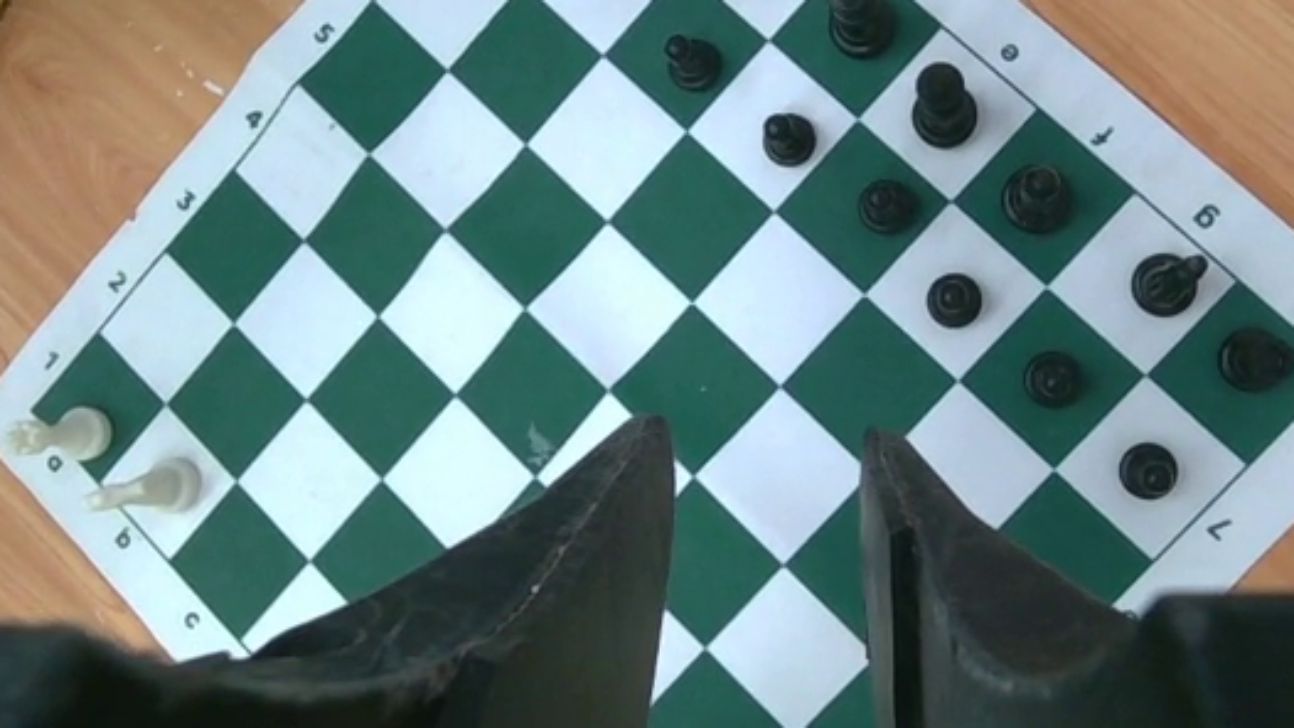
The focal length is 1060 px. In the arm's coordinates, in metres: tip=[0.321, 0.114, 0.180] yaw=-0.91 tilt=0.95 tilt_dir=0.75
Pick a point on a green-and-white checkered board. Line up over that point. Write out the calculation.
Green-and-white checkered board: pixel (471, 249)
Going straight down, the gripper lands at: (867, 418)
Error right in the picture ≈ -0.124 m
Error up in the picture ≈ 0.054 m
Picture right, in the arm's axes = (cos(yaw), sin(yaw)) = (cos(-0.91), sin(-0.91)) = (0.614, -0.790)
Picture up, in the arm's axes = (-sin(yaw), cos(yaw)) = (0.790, 0.614)
Move = error right × picture right + error up × picture up = -0.124 × (0.614, -0.790) + 0.054 × (0.790, 0.614) = (-0.033, 0.131) m
New position = tip + move = (0.321, 0.114) + (-0.033, 0.131) = (0.288, 0.245) m
Distance to move = √((-0.033)² + 0.131²) = 0.135 m
Lined up before moving (within 0.02 m)? 0.135 ≥ 0.02, so no
